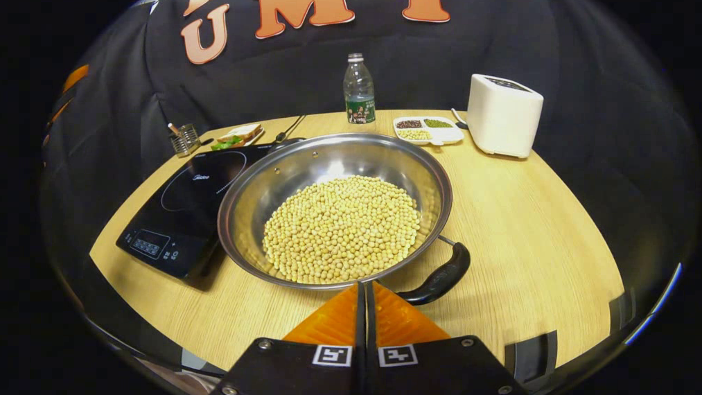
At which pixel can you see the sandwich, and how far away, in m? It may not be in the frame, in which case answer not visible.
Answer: (233, 137), 0.515 m
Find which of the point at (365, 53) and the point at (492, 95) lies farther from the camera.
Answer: The point at (365, 53)
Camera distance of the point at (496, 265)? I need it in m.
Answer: Approx. 0.197 m
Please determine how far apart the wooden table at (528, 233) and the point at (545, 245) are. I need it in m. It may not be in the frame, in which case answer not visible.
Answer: Approx. 0.033 m
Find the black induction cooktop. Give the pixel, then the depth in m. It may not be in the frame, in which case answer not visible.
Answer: (186, 209), 0.281 m
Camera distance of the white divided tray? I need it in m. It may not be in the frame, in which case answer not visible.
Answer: Approx. 0.457 m
